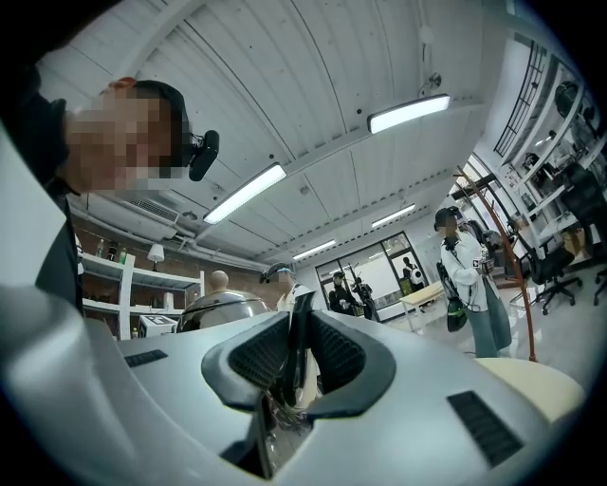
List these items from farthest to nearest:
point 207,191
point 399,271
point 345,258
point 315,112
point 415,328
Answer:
point 345,258 → point 399,271 → point 415,328 → point 207,191 → point 315,112

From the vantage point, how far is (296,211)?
8.993 feet

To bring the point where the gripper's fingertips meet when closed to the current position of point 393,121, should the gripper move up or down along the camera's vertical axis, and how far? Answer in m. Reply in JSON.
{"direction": "up", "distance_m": 1.292}

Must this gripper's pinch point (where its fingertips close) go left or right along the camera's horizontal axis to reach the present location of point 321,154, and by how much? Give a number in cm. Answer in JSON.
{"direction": "right", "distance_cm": 24.0}

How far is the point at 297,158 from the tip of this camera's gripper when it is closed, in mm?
1972

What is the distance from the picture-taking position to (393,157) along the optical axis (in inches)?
78.83

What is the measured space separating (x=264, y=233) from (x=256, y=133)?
2.150 m

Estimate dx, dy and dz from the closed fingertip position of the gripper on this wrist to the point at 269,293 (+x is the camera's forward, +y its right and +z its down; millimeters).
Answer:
(4156, -979, 1567)

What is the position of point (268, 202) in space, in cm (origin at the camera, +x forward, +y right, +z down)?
(233.5, -54.9, -65.2)

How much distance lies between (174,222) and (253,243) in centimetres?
190.8

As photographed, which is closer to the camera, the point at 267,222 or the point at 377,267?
the point at 267,222

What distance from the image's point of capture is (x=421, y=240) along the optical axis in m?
3.899

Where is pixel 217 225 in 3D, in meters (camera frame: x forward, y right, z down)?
(2.240, -1.427, -0.274)

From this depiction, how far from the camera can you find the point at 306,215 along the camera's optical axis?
2.976 metres

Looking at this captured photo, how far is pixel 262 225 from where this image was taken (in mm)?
2868

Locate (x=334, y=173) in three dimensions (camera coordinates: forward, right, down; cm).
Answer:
(210.8, 51.2, -107.3)

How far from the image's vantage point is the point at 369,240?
4801 millimetres

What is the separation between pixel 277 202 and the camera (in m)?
2.388

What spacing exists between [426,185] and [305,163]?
316.5 cm

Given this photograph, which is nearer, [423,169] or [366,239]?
[423,169]

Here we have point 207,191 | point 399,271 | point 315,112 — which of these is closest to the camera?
point 315,112

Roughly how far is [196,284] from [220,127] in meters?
2.131

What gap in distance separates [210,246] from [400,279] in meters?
5.518

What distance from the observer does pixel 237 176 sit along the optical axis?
169.8 cm

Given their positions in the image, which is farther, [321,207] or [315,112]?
[321,207]

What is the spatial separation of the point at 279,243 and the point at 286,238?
0.936 ft

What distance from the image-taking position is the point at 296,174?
167.2 centimetres
